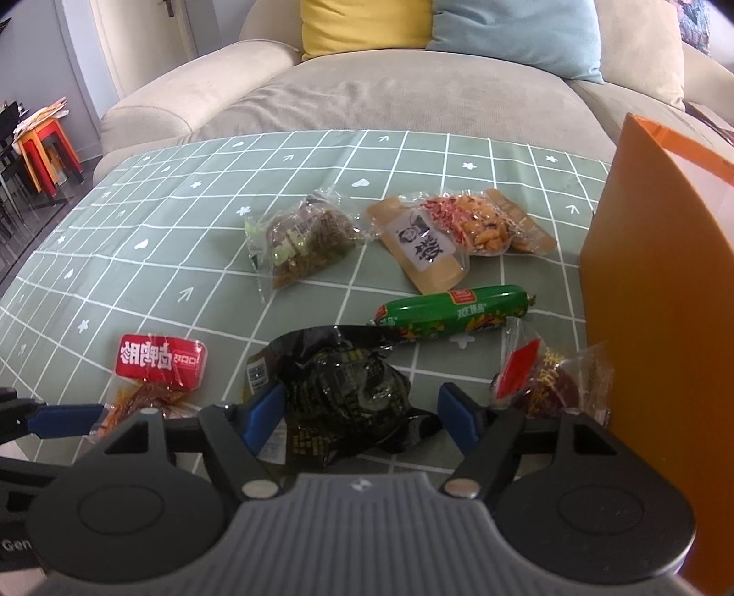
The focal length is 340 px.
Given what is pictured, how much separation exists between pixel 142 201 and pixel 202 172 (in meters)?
0.08

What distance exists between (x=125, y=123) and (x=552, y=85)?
0.88m

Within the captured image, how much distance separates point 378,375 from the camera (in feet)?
0.43

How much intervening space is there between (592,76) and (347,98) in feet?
2.02

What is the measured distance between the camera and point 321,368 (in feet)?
0.42

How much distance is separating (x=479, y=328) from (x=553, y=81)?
668 mm

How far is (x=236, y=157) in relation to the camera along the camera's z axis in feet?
1.19

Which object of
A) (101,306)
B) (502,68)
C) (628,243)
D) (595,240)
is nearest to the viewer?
(628,243)

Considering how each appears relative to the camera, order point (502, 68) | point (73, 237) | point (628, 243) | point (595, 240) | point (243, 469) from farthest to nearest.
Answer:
point (502, 68)
point (73, 237)
point (595, 240)
point (628, 243)
point (243, 469)

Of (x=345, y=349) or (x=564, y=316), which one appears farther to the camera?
(x=564, y=316)

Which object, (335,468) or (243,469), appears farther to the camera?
(335,468)

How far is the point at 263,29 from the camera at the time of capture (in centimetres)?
81.3

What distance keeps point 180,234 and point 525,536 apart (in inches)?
12.57

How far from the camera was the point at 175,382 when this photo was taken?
16.5 cm

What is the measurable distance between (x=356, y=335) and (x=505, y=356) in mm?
82

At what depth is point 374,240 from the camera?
0.786 feet

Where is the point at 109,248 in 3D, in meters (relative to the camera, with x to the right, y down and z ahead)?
(-0.259, -0.062, 0.278)

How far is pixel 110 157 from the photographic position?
54.9 cm

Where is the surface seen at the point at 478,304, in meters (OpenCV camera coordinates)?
(0.060, -0.002, 0.171)

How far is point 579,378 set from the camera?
12.6cm

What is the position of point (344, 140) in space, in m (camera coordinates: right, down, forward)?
(-0.021, -0.190, 0.356)

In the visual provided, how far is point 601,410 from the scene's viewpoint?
0.392ft

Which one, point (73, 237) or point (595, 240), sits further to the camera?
point (73, 237)
